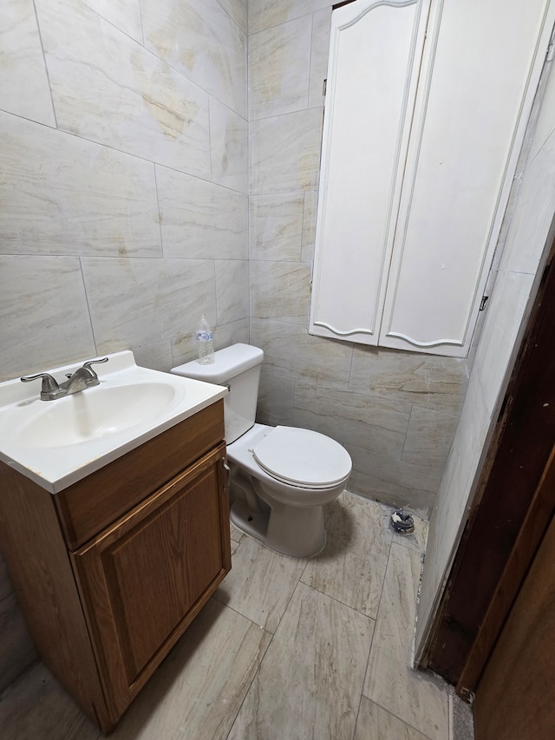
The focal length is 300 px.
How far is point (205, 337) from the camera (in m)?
1.273
